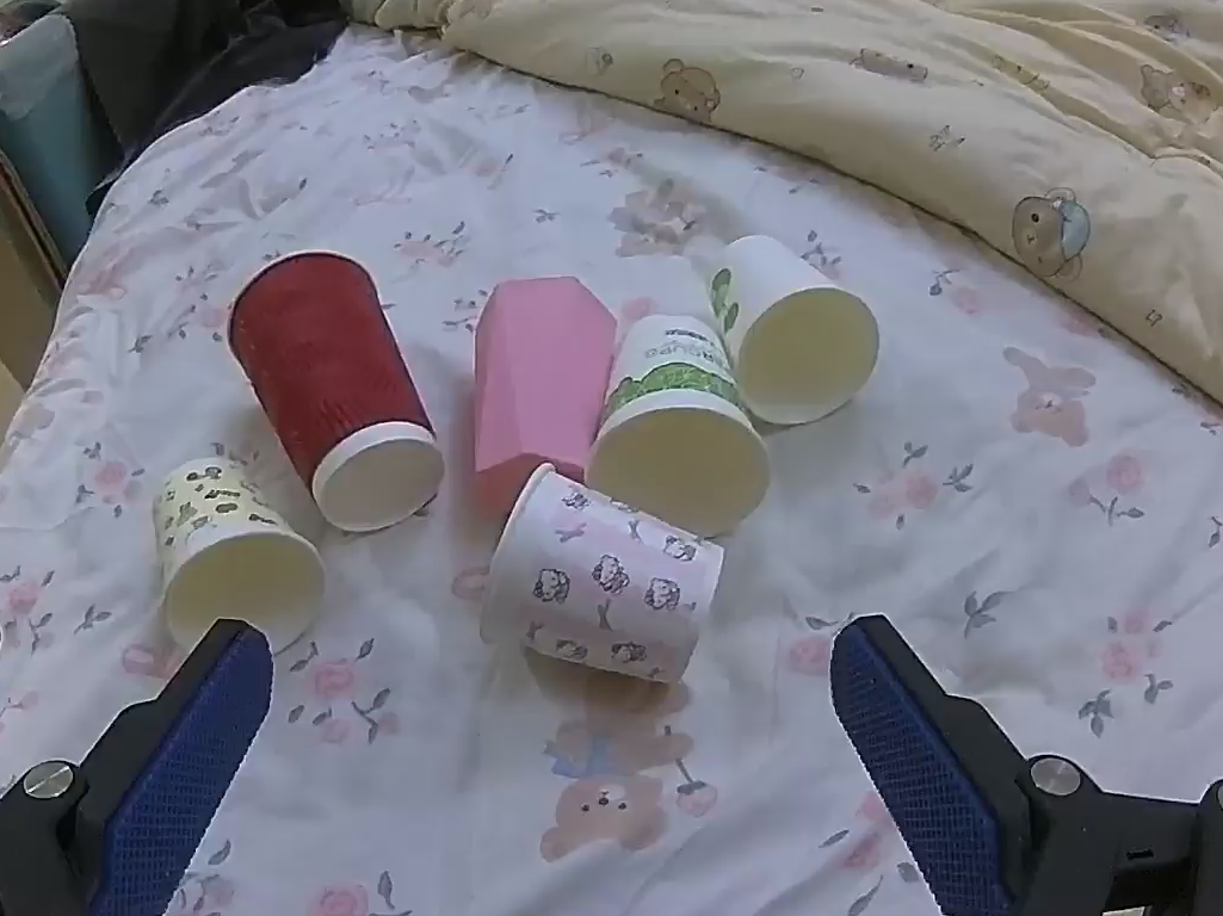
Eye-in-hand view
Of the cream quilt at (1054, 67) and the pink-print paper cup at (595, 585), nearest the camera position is the pink-print paper cup.
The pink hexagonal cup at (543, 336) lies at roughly 12.5in from the camera.
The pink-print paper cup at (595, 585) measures 2.8in across.
